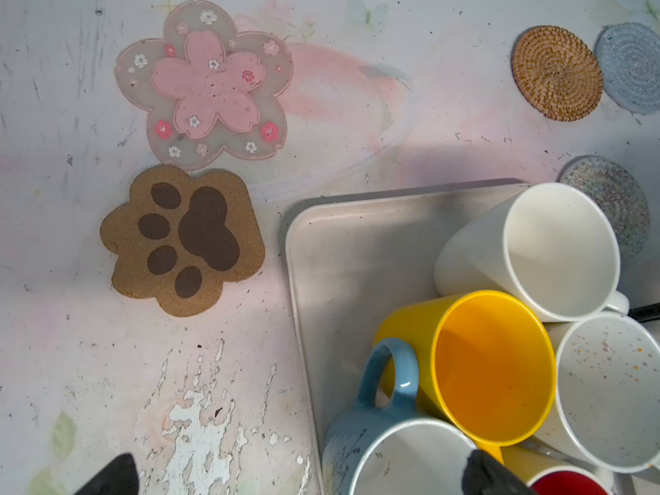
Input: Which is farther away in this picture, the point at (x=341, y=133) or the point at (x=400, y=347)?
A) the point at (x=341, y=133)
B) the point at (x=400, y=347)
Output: A
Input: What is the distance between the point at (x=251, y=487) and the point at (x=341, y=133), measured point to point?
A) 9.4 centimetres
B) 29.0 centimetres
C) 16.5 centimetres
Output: B
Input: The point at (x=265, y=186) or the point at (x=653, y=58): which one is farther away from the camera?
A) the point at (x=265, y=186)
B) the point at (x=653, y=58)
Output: B
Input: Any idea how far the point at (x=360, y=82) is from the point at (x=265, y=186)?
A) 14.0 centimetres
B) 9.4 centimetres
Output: A
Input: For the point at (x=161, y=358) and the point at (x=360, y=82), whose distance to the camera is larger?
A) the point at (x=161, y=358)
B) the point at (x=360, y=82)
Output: B
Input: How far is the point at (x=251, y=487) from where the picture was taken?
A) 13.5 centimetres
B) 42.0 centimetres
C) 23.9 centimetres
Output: C
